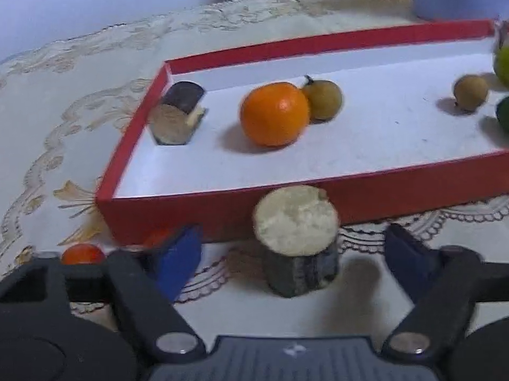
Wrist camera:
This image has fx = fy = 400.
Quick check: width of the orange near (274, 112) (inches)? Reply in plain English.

In reality, the orange near (274, 112) is 1.7 inches wide.

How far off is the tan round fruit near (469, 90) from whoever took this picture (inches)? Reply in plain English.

In camera coordinates, the tan round fruit near (469, 90) has a depth of 10.0 inches.

